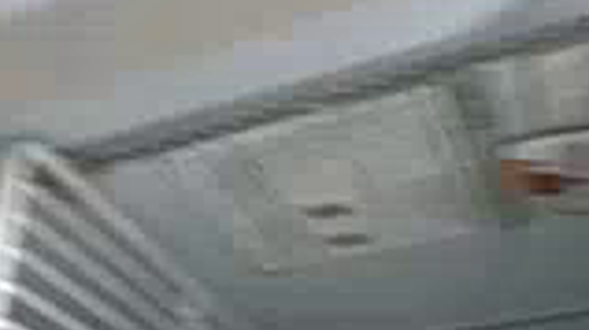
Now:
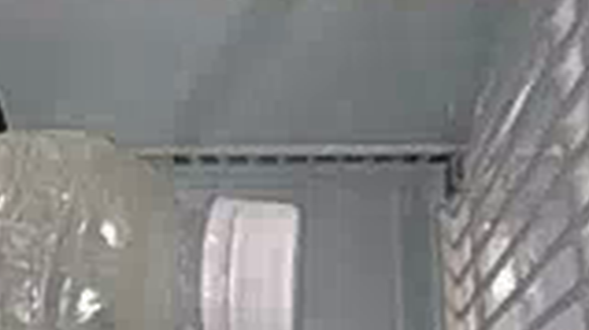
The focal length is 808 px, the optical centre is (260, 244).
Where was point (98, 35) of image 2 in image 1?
[409, 269]
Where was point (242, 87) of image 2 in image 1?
[508, 281]
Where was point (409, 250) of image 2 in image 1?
out of view
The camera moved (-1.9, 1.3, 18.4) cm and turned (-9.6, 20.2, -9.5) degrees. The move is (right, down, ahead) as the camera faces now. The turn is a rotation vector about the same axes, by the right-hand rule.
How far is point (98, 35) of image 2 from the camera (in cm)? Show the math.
In image 1: (409, 269)
Lens distortion: small
With the camera's turn undone = (409, 269) rotated by (9.6, -20.2, 9.5) degrees = (127, 133)
Parallax in y = 133 − 35 = 98 px
Pixels from centre = 133 − 244 = -111 px
Depth = (focal length × move down − pixels from centre × move ahead) ÷ parallax = (808 × 1.3 − (-111) × 18.4) ÷ 98 = (1050.4 − (-2042.4)) ÷ 98 = 3092.8 ÷ 98 = 31.6 cm
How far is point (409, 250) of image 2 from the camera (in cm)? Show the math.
In image 1: out of view, so can't triangulate
Estimated depth ≈ 41.4 cm
